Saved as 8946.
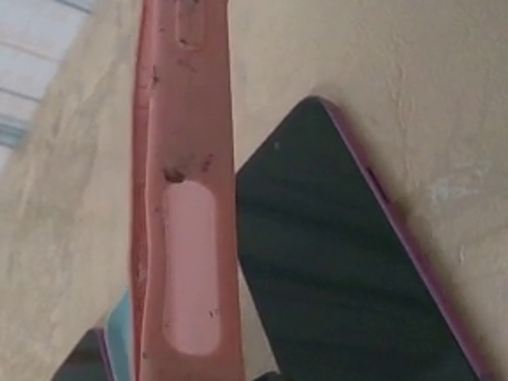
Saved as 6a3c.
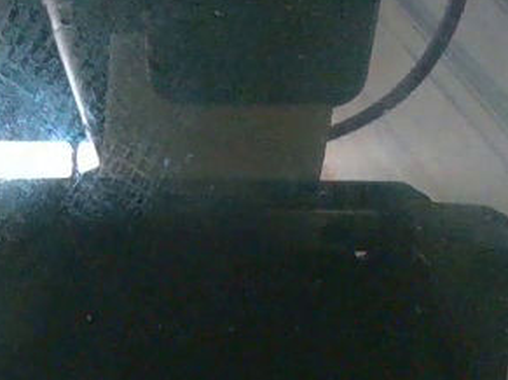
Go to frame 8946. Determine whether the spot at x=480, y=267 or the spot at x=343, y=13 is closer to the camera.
The spot at x=480, y=267
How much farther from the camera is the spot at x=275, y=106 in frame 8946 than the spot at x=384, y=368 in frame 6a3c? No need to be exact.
24 cm
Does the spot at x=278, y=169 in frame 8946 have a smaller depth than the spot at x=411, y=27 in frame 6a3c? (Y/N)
N
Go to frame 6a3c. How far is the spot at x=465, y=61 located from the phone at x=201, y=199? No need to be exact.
3 cm
